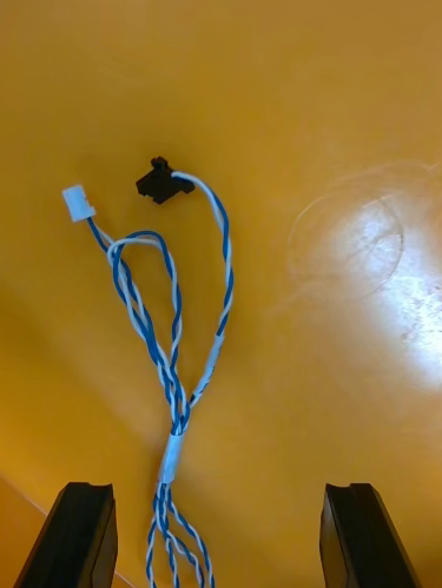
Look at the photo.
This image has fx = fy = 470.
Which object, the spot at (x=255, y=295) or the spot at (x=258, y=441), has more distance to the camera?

the spot at (x=258, y=441)

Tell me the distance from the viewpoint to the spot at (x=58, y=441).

~15.2 cm

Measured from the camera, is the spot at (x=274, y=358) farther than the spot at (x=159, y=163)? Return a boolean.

true

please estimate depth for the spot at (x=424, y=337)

~14.1 cm

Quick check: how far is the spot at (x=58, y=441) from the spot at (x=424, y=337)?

~11.9 cm

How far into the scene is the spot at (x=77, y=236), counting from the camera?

~12.5 cm

